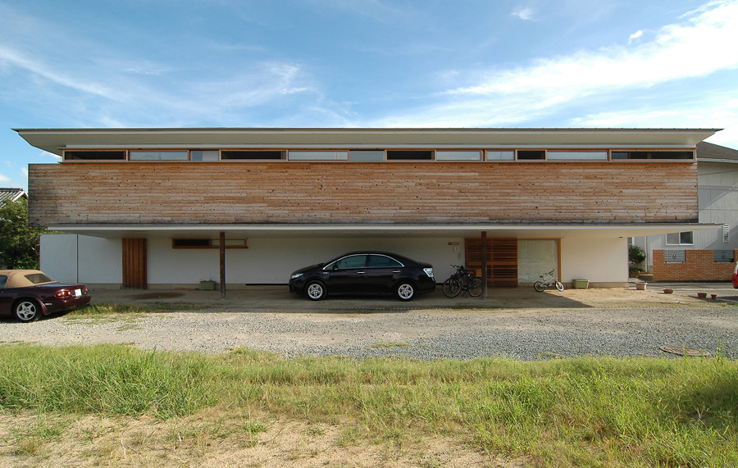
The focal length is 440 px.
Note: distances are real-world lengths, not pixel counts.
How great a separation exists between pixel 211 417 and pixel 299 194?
32.4 feet

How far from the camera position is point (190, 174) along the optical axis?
13.7m

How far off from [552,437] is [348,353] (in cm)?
377

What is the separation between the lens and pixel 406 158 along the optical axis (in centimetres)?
1379

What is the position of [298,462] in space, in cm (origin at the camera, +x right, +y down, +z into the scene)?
(-53, 170, 330)

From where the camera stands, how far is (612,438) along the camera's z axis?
11.6ft

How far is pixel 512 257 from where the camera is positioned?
16.8 meters

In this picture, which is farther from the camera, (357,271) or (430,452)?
(357,271)

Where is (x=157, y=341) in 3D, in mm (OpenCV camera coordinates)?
(-3798, 1932, 7965)

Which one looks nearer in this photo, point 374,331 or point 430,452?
point 430,452

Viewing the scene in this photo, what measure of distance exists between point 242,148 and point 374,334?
8.18 metres

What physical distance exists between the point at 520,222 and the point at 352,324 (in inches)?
256

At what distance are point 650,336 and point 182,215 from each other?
12.5 m

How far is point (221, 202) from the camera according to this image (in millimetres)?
13648

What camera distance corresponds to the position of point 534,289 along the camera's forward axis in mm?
16281

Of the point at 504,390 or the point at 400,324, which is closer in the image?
the point at 504,390

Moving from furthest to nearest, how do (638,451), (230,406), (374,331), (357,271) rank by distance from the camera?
(357,271), (374,331), (230,406), (638,451)

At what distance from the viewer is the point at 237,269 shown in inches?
650

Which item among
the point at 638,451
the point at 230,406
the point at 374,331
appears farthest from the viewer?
the point at 374,331

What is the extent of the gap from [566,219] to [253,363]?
10.7m

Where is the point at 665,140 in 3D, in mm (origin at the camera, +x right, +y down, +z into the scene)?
(9026, -2846, 13484)

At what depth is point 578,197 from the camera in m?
13.4

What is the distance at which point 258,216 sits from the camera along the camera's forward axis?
1356 centimetres
